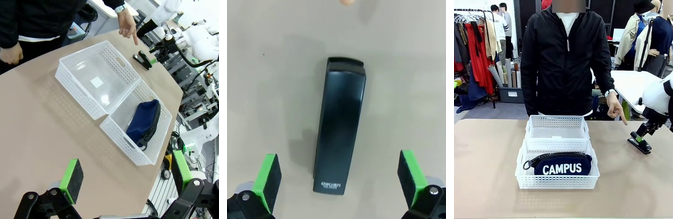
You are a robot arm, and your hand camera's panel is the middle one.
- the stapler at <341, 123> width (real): 1 inch
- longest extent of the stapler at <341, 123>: 5 inches
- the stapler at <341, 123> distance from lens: 6 inches
